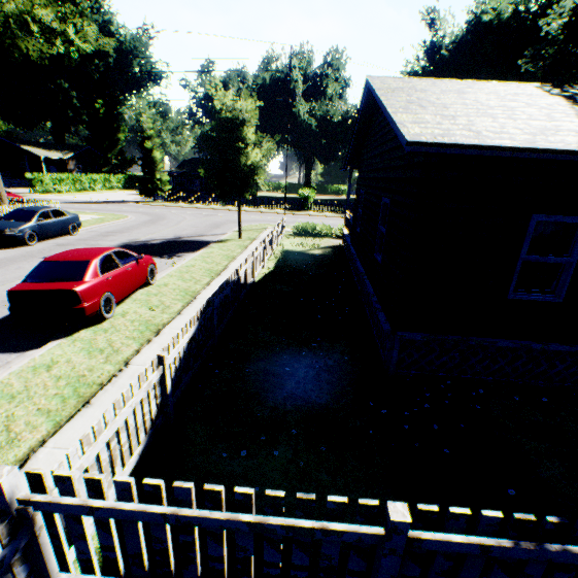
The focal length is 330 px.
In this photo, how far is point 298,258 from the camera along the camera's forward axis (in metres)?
17.1

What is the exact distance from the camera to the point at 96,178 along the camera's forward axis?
52.0 meters

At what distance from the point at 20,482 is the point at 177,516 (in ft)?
4.40

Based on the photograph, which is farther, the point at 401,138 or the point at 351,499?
the point at 401,138

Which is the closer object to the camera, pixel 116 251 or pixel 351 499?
pixel 351 499

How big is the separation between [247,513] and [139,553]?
116cm

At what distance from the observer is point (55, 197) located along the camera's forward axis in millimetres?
39549

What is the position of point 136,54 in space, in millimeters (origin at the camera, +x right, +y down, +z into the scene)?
(-25677, -39522, 58394)

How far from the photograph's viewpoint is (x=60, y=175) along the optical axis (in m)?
45.1

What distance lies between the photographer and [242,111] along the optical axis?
17.2 m

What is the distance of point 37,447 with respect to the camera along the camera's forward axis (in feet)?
15.6

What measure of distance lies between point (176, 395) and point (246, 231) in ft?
61.7

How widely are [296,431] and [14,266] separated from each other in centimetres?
1393

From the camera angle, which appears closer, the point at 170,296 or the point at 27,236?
the point at 170,296

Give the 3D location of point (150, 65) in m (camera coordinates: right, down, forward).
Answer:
(-24.92, -40.33, 62.44)

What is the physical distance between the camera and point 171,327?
8647 mm

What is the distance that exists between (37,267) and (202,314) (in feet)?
16.2

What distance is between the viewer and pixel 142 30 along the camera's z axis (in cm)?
6261

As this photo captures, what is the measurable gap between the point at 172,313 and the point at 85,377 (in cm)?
326

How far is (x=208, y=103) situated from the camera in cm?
6895

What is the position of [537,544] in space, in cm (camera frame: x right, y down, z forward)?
(194, 199, 242)

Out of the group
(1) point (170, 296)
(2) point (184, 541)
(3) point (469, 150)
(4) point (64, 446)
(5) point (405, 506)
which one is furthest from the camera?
(1) point (170, 296)

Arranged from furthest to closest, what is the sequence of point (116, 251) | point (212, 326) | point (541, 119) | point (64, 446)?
1. point (116, 251)
2. point (212, 326)
3. point (541, 119)
4. point (64, 446)
